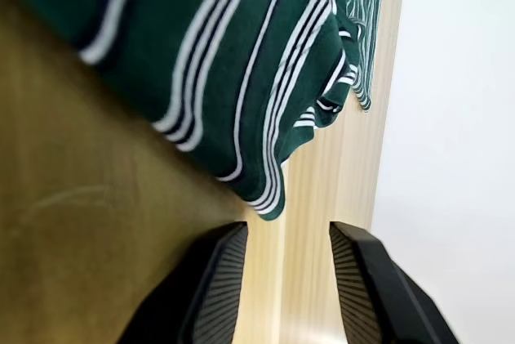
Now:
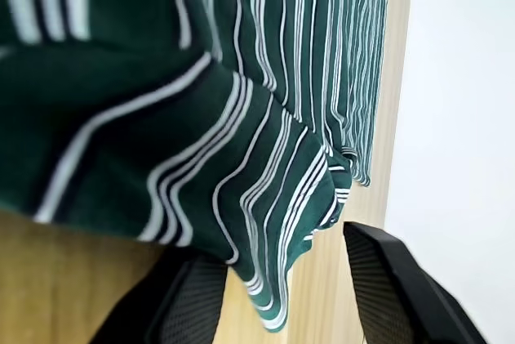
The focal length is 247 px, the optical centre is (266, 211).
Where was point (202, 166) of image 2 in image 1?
moved
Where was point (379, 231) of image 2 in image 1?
on the gripper
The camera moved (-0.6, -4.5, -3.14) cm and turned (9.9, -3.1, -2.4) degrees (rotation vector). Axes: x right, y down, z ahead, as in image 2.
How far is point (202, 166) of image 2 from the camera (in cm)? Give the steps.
Same point in image 1: it moved, so can't triangulate
Estimated depth ≈ 8.0 cm
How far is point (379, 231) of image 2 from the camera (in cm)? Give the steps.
Same point in image 1: it moves with the camera, so can't triangulate
Estimated depth ≈ 8.2 cm
